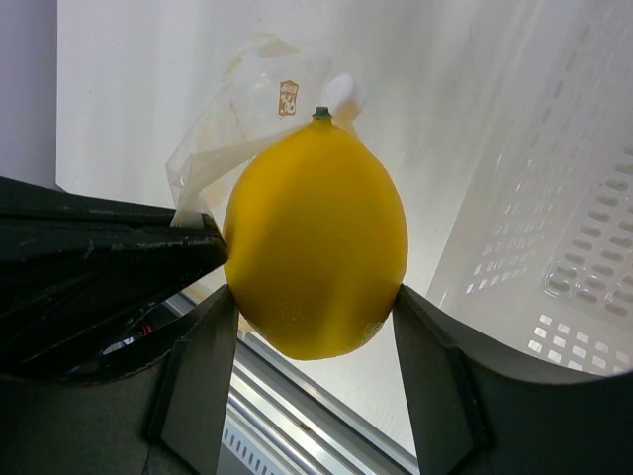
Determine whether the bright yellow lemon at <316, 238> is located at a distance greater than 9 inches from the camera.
No.
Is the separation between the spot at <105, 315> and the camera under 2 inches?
No.
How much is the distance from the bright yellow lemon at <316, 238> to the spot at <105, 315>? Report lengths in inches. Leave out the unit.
2.5
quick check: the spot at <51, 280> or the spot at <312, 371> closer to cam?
spot at <51, 280>
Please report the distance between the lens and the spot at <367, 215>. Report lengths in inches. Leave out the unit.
4.5
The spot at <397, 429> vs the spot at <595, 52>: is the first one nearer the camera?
No.
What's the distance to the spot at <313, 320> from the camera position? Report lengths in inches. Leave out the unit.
4.8
